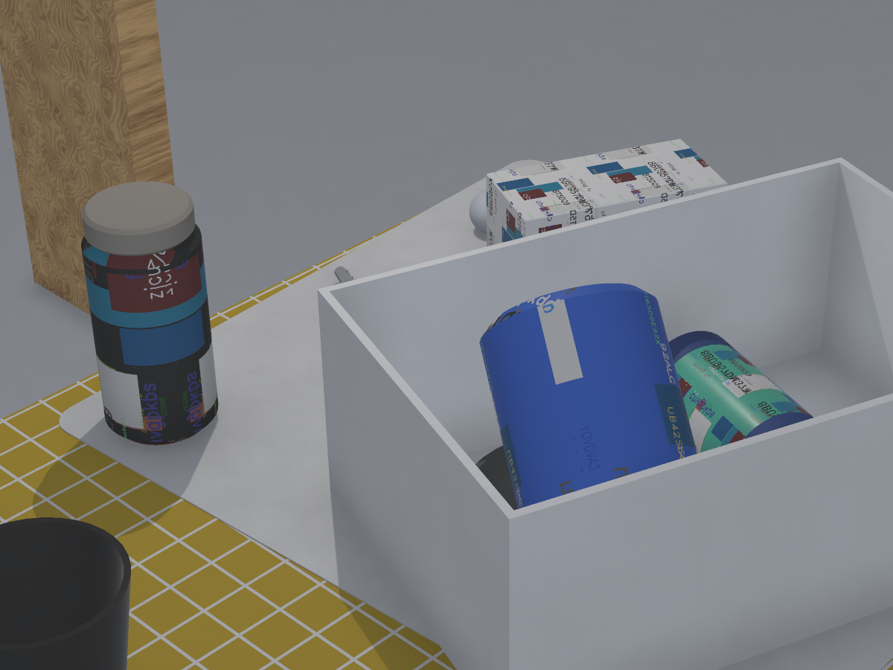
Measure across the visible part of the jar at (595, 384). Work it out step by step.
Actual size ≈ 8.3 cm
Endpoints: (495, 411), (673, 364)
Size in pixels = sqrt((673 - 495)^2 + (411 - 364)^2) = 184 px
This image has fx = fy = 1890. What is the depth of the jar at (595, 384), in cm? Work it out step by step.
Distance = focal length * actual size / size in pixels = 1890 * 8.3 / 184 = 85.3 cm
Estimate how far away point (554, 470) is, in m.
0.823
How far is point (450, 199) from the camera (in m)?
1.226
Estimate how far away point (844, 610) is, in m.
0.861
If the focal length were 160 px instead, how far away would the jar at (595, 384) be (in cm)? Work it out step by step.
Distance = focal length * actual size / size in pixels = 160 * 8.3 / 184 = 7.2 cm
